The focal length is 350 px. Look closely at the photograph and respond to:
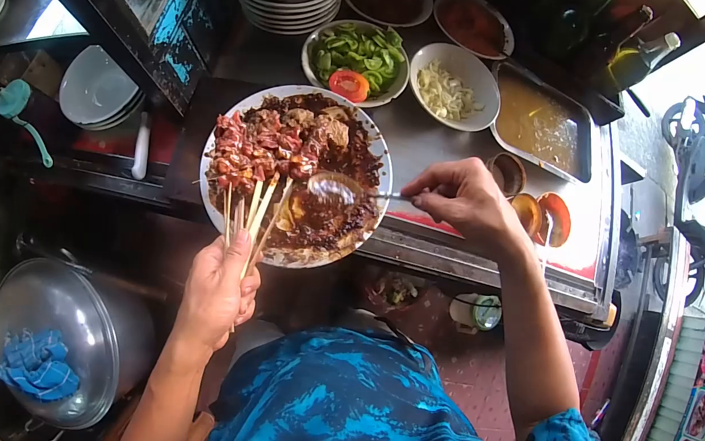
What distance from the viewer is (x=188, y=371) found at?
277mm

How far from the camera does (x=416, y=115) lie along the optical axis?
0.580 m

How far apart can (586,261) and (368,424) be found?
0.558 metres

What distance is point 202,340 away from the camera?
11.07 inches

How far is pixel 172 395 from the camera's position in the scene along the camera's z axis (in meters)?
0.264

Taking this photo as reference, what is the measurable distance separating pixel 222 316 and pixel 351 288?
927 mm

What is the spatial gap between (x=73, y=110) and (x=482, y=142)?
65.7cm

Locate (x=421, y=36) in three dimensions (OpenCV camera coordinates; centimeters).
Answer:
(12.6, -30.2, 51.2)

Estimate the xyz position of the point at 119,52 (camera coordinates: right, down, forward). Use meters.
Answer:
(-0.220, -0.177, 0.262)

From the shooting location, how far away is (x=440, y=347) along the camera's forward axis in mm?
1346

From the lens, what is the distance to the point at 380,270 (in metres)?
1.140

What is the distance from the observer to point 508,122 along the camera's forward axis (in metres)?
0.549

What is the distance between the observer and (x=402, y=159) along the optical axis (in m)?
0.572

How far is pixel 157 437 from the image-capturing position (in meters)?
0.248

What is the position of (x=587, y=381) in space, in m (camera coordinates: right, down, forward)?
(1.353, 0.811, 1.455)

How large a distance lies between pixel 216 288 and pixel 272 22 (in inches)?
15.72

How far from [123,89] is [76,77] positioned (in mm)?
90

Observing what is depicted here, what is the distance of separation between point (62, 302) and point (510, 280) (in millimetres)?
707
